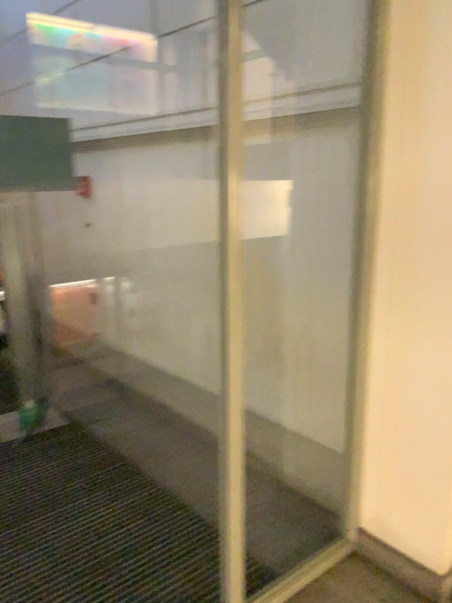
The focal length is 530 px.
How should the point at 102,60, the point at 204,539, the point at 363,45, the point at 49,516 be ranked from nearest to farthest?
1. the point at 363,45
2. the point at 204,539
3. the point at 49,516
4. the point at 102,60

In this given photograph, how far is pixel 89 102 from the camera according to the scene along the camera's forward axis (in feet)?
12.1

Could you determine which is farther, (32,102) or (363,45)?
(32,102)

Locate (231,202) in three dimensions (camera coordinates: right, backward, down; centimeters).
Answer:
(2, -147, -27)

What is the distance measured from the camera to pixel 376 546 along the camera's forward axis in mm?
2096

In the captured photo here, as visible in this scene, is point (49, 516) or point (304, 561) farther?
point (49, 516)

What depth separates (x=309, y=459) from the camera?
8.40 ft

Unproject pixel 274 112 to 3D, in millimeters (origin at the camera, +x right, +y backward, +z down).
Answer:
(209, -2296, -817)

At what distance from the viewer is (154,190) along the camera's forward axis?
324 centimetres

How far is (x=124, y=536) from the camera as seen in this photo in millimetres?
2251

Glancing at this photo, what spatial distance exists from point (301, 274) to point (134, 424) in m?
1.50

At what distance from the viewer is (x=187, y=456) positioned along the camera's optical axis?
9.40 ft

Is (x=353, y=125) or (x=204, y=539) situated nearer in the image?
(x=353, y=125)

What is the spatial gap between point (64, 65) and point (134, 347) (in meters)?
2.15

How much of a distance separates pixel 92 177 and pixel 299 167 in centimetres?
200

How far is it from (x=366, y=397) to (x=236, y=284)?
84 cm

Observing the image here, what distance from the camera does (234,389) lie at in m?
1.56

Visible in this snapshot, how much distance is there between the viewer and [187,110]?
2.84 m

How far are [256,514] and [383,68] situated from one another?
6.20 feet

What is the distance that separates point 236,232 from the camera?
1475mm

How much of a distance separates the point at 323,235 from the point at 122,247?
180 centimetres

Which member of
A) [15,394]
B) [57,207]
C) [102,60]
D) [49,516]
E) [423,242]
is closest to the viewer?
[423,242]

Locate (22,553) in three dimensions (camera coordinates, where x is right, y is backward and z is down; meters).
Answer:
(-0.83, -2.16, 1.03)
